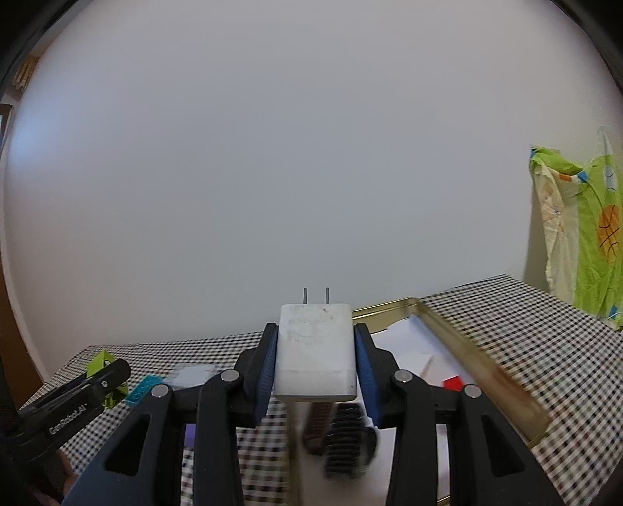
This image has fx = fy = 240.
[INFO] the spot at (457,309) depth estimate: 37 cm
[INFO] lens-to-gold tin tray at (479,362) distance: 19 cm
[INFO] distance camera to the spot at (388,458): 15 cm
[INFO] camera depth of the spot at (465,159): 38 cm
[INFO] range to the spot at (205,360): 37 cm
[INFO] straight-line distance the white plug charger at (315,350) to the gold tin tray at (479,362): 20 cm
